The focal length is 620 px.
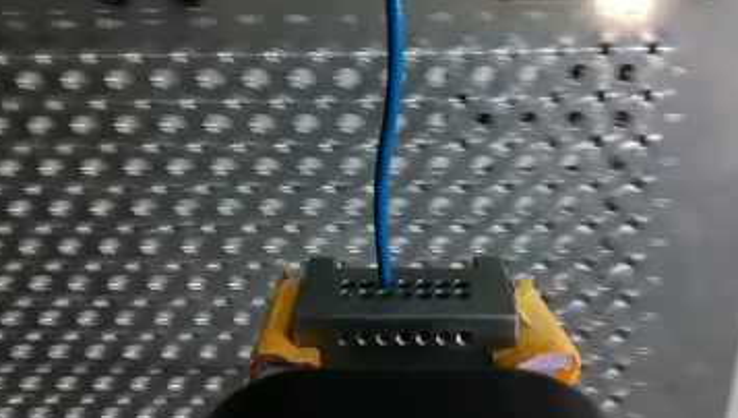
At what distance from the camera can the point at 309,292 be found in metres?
0.12

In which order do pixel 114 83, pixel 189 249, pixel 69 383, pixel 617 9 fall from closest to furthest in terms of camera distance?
pixel 617 9 < pixel 114 83 < pixel 189 249 < pixel 69 383

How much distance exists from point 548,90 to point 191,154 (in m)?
0.16

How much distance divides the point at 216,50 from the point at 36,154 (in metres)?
0.10

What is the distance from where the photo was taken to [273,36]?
269 mm

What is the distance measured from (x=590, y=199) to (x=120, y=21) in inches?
8.75

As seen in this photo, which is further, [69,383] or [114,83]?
[69,383]

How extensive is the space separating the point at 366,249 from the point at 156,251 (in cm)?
10.4

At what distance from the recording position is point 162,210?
30.2 centimetres

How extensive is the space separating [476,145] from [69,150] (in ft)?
0.61

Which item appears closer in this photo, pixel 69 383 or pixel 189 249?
pixel 189 249

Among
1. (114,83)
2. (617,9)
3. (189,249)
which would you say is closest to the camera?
(617,9)

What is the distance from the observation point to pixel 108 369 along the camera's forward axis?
1.106 ft

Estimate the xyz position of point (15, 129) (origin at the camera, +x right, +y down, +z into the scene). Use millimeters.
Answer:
(-161, -36, 291)

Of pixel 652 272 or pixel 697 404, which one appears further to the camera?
pixel 697 404

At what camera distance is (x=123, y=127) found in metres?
0.29

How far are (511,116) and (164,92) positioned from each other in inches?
6.09

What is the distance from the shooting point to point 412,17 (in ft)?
0.86

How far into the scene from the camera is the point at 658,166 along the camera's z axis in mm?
280

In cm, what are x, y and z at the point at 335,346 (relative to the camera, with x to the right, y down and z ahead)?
(-0.6, 2.5, 11.5)

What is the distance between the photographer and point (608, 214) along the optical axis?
11.39 inches

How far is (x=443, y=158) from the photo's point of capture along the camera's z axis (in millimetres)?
286

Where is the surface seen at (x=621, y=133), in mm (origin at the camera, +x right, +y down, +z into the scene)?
(113, -34, 276)
